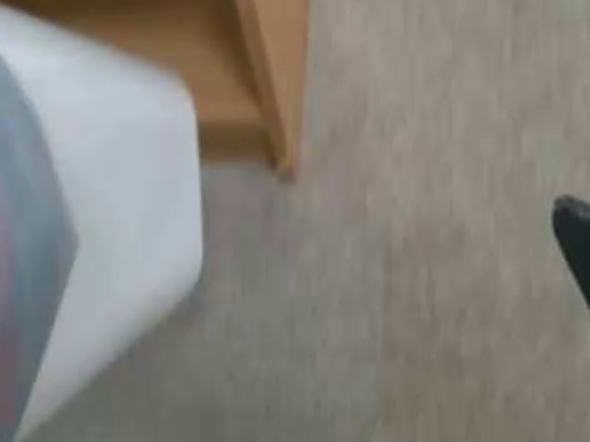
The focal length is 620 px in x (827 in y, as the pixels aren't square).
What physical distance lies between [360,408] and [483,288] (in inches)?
4.47

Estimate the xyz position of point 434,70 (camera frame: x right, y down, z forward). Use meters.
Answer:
(0.123, -0.100, 0.544)

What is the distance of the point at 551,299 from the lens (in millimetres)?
456

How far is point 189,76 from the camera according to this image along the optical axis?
504 millimetres

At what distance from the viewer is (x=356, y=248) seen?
0.49 meters

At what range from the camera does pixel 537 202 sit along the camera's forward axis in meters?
0.48

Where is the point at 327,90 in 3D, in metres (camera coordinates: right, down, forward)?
(0.029, -0.089, 0.553)

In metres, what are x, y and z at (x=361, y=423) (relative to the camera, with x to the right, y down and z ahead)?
(0.047, 0.106, 0.443)

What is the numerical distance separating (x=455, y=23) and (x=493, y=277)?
0.623ft

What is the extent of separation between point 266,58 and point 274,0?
0.129ft

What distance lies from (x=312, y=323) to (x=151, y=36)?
23.2cm

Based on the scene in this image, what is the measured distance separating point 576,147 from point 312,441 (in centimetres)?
27.1

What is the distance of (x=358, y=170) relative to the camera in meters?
0.52

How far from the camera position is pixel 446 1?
1.869 ft

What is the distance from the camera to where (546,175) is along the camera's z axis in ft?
1.61

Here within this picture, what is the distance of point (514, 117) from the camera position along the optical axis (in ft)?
1.69

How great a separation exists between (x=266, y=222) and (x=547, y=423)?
9.20 inches

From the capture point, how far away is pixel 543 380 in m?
0.44
